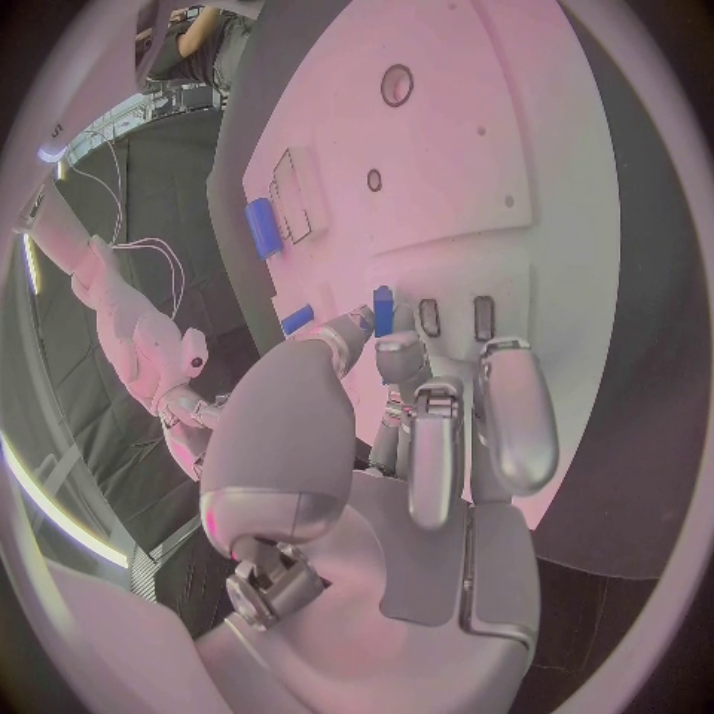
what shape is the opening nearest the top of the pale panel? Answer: it's a round hole, looking slightly oval from this angle.
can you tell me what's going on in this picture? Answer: a metallic robot hand is holding a small blue piece over a pale panel with holes and slots, with a robot arm and part of a person off to the left.
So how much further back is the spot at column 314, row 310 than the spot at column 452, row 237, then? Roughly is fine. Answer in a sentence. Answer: The gap is 13 centimeters.
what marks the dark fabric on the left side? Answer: creases and fold lines
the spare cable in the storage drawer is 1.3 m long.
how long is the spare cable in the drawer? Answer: 1.3 m
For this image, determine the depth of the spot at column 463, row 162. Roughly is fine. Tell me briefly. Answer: About 8 centimeters from the camera.
